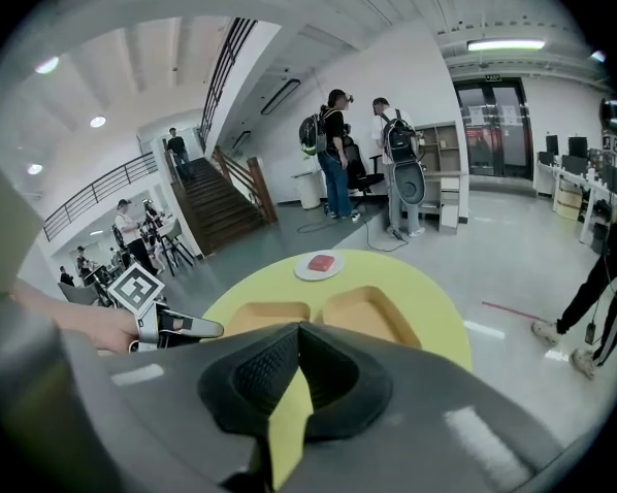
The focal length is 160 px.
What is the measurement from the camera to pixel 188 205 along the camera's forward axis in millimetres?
1976

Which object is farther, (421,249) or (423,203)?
(423,203)

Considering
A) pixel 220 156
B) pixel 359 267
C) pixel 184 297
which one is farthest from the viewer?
pixel 220 156

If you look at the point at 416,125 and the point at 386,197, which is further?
the point at 386,197

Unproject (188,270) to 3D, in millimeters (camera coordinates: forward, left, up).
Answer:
(1935, 1782, -366)

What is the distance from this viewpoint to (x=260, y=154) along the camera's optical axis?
4.184 meters

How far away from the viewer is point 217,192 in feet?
10.839

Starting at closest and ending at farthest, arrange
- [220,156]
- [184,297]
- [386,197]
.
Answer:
1. [184,297]
2. [386,197]
3. [220,156]

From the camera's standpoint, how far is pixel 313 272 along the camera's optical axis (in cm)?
44.1

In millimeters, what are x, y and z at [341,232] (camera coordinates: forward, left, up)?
(1712, -363, 155)

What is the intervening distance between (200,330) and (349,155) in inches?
106.28

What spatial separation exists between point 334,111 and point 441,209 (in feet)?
5.423

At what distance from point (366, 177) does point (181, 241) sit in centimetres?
322.0

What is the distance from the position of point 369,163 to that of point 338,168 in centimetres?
88.0

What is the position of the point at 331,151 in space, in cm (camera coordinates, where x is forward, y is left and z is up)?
(163.0, -27.8, 110.5)

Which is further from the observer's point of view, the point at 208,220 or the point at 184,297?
the point at 208,220

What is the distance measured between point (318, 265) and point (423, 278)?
0.895 ft

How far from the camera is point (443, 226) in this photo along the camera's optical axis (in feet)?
5.182

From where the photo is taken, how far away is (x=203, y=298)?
1213 mm

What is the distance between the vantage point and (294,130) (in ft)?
9.522

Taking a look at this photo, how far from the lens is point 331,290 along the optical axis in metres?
0.371

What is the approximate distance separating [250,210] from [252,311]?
118.85 inches

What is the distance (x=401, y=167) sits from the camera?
1366 millimetres
